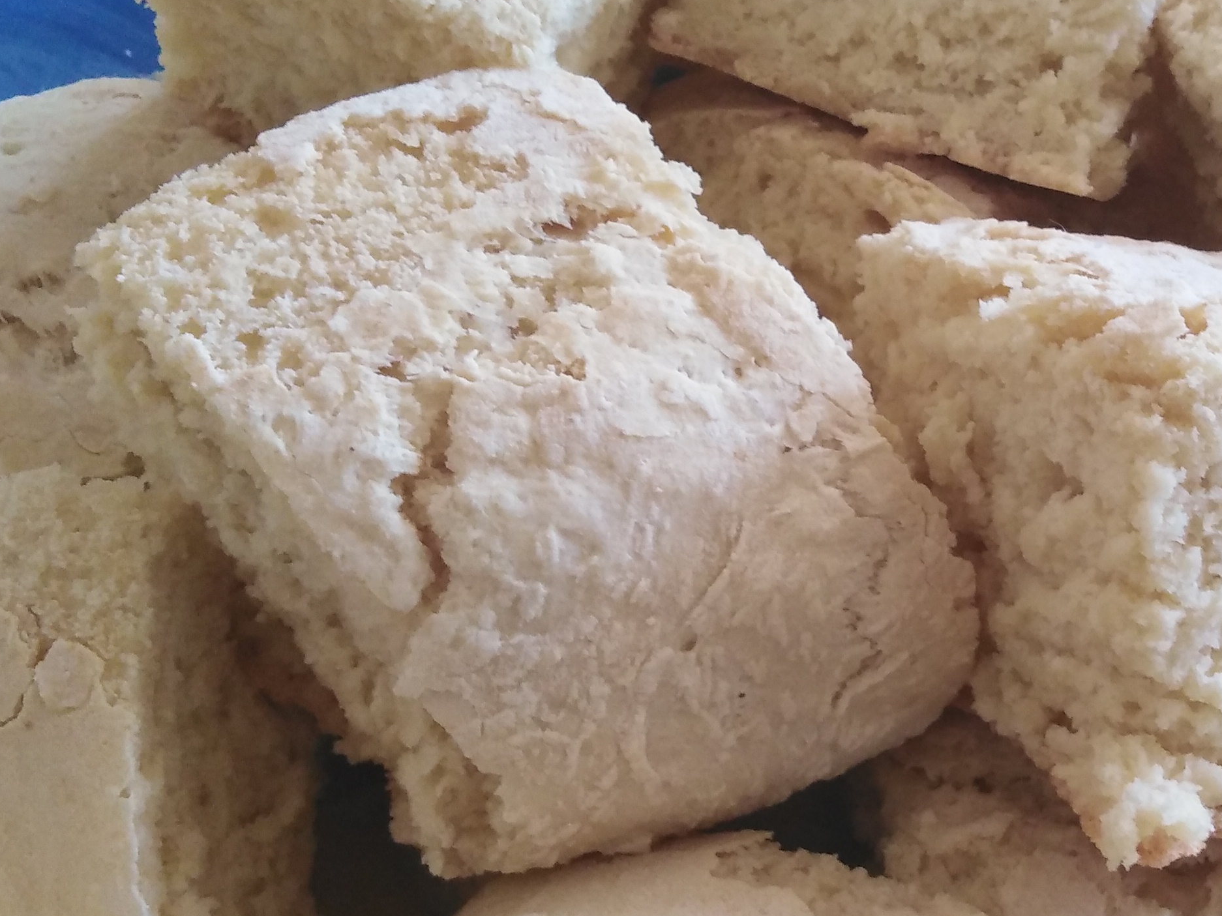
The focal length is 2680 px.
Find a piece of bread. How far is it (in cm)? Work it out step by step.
Position in the image: (535, 470)
Opposite edges: (185, 177), (861, 755)
Span in pixels = sqrt((861 - 185)^2 + (755 - 177)^2) = 889 px
Physical span ≈ 7.5 cm
Distance = focal length * physical span / span in pixels = 2680 * 7.5 / 889 = 22.6 cm
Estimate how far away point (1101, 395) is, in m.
0.22
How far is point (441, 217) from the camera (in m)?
0.23
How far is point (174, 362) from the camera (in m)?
0.22
